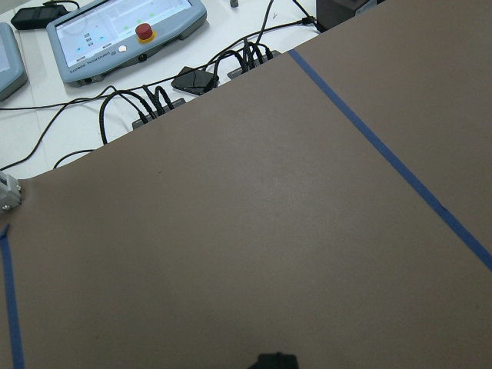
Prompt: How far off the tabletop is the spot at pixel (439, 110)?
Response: 0 mm

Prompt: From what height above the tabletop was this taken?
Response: 313 mm

